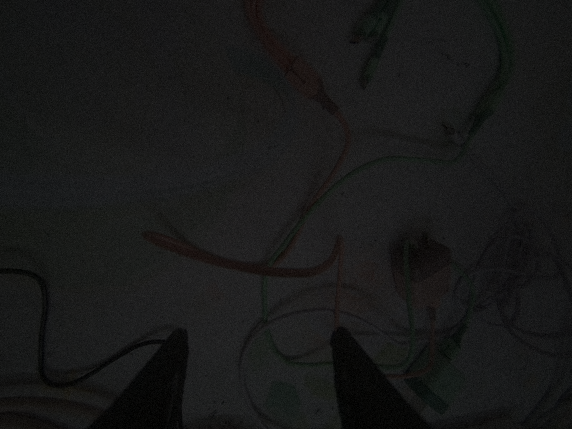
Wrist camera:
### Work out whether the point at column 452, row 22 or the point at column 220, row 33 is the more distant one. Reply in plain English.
The point at column 452, row 22 is more distant.

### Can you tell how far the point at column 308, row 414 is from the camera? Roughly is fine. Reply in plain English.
0.24 metres, roughly.

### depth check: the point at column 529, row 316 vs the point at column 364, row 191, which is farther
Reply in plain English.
The point at column 529, row 316 is further.

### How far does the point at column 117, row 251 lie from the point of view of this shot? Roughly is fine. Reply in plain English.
I'd say 0.15 metres.

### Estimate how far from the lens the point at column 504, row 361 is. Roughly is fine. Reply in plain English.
Roughly 0.34 metres.

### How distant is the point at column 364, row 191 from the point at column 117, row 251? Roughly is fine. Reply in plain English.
Somewhere around 0.20 metres.

